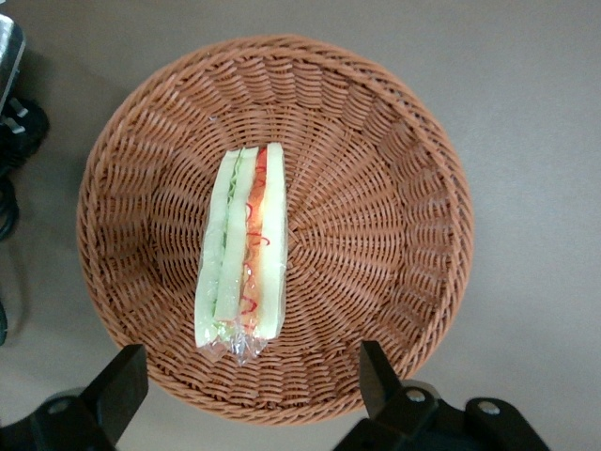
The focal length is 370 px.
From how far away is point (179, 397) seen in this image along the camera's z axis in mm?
294

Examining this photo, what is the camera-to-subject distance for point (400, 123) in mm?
255

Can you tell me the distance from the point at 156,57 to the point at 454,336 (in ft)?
1.166

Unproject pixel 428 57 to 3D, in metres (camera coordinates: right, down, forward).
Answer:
(0.101, -0.138, 0.291)

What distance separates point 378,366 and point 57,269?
1.086 ft

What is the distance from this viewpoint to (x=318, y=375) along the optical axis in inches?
12.25

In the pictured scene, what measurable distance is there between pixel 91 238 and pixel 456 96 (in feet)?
1.009

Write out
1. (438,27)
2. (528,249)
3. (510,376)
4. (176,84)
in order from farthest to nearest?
(510,376)
(528,249)
(438,27)
(176,84)

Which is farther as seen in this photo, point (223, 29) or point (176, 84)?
point (223, 29)

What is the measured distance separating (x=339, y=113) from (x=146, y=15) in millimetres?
176

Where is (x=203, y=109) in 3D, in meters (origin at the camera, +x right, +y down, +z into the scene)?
(-0.078, -0.094, 0.282)

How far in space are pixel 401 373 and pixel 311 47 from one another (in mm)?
245

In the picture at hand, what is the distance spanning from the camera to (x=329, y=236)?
0.305m

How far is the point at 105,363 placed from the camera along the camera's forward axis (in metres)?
0.353

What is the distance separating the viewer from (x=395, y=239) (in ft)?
0.995

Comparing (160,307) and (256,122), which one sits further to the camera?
(160,307)

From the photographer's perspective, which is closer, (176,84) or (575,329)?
(176,84)

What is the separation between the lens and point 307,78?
0.259m

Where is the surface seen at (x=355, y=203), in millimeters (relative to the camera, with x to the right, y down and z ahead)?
(43, -22, 297)

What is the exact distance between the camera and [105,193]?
0.904 feet

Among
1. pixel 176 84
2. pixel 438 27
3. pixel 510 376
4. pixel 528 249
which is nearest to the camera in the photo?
pixel 176 84

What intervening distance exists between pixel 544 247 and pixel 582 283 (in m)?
0.049

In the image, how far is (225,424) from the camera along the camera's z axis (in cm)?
36.0
